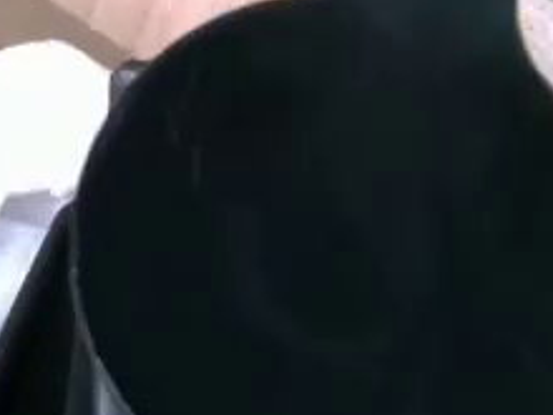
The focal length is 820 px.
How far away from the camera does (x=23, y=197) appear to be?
369mm

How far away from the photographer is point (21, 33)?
48.0 cm

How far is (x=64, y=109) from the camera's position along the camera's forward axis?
1.132ft

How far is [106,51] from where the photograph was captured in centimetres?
48.9

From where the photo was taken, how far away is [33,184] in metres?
0.358
